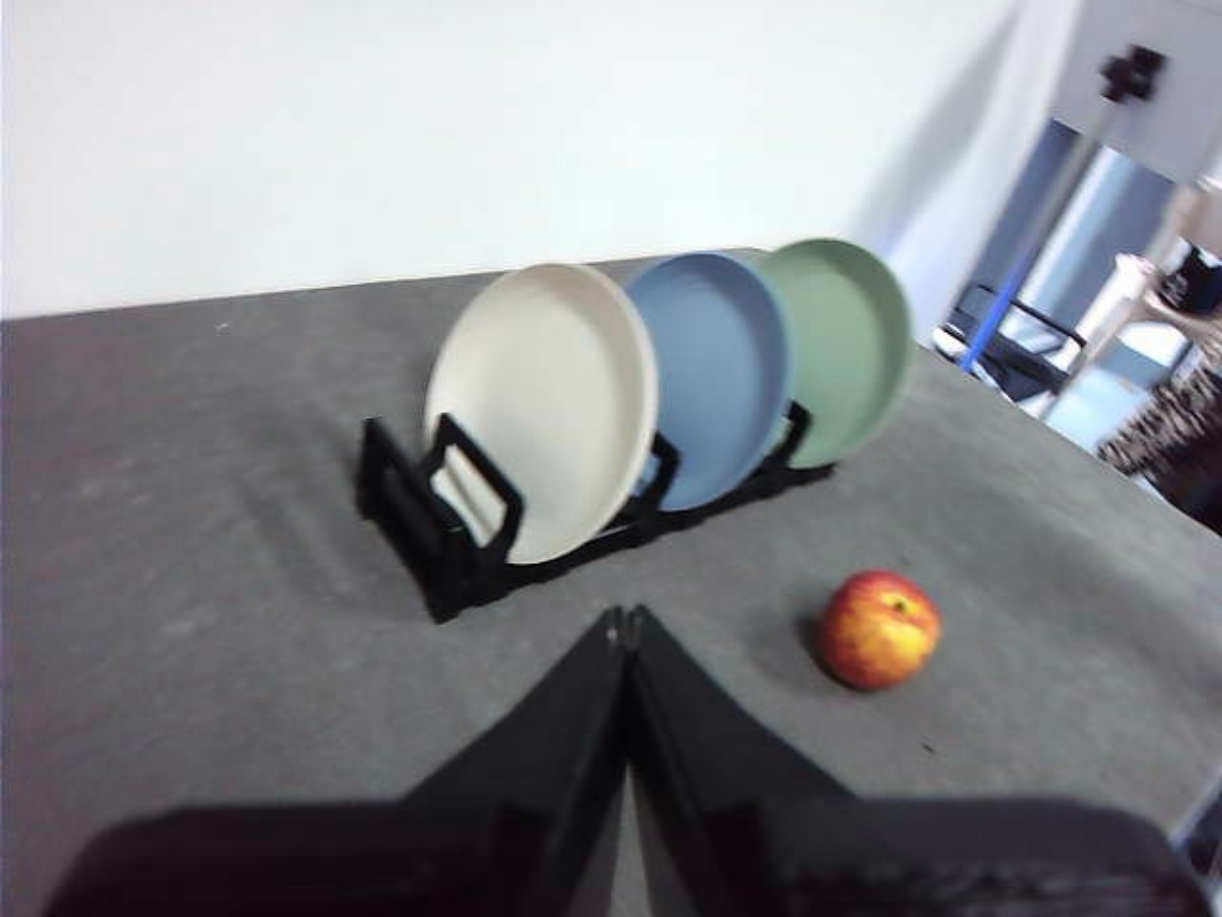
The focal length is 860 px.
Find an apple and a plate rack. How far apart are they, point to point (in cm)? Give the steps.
Apple: pixel (879, 631), depth ≈ 55.4 cm
Plate rack: pixel (428, 514), depth ≈ 52.7 cm
Gap in the image plane ≈ 29.2 cm
Depth gap = 55.4 - 52.7 = 2.7 cm
Straight-line distance = √(gap in the image plane² + depth gap²) = √(29.2² + 2.7²) = 29.3 cm
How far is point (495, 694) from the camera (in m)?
0.514
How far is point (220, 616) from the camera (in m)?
0.511
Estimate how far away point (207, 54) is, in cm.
65.3
